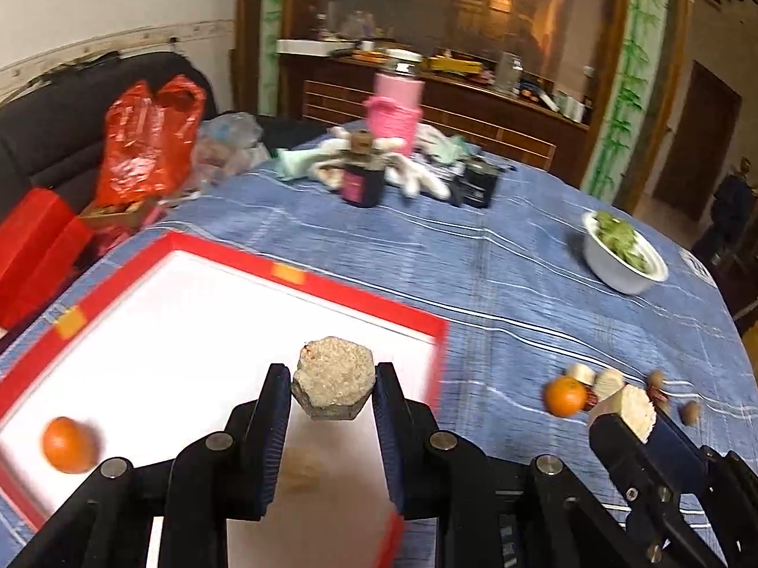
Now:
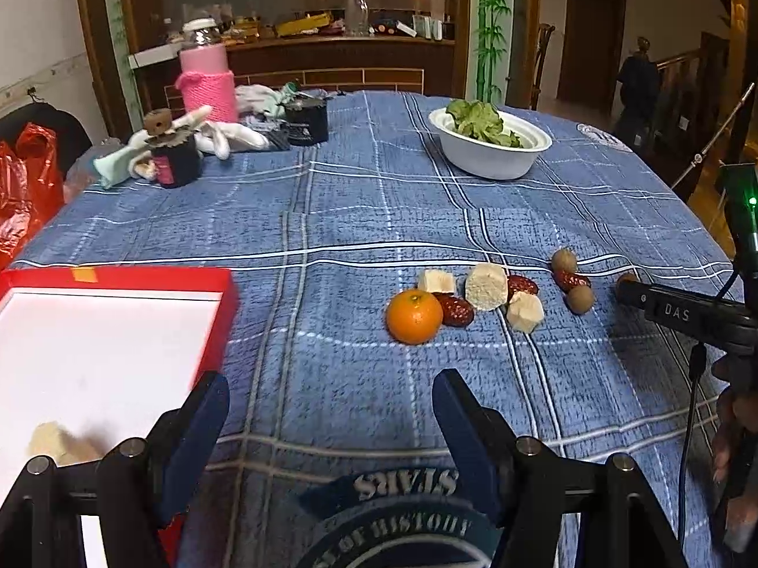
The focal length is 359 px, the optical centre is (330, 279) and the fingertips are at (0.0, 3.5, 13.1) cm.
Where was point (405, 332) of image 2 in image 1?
[558, 407]
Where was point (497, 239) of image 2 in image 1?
[616, 347]
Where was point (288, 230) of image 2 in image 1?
[477, 294]
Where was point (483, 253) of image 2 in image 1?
[608, 357]
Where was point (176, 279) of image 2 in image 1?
[394, 312]
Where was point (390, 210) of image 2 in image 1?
[548, 298]
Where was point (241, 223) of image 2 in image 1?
[436, 273]
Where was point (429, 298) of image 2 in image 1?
[579, 386]
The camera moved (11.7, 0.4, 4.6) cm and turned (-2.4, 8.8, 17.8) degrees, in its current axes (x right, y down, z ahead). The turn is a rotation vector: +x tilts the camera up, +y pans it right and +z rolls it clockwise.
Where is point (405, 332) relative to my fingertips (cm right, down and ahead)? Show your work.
Match in image 1: (558, 407)
Lens distortion: too large to triangulate
Depth by eye ≈ 20.2 cm
Right of the camera = (x - centre x) × depth / focal length = (405 - 330) × 20.2 / 359 = 4.2 cm
Down from the camera = (y - centre y) × depth / focal length = (332 - 279) × 20.2 / 359 = 3.0 cm
From the fingertips = (right, down, depth) - fingertips = (4.2, 3.0, 20.2) - (0.0, 3.5, 13.1) = (4.2, -0.5, 7.1) cm
Is that point where the fingertips would close? no
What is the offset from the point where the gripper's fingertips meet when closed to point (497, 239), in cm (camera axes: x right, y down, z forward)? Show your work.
Match in image 1: (616, 347)
Lens distortion: too large to triangulate
Depth by eye ≈ 28.6 cm
Right of the camera ≈ 14.6 cm
Down from the camera ≈ -3.6 cm
From the fingertips = (right, down, depth) - fingertips = (14.6, -3.6, 28.6) - (0.0, 3.5, 13.1) = (14.6, -7.1, 15.5) cm
Is that point where the fingertips would close? no
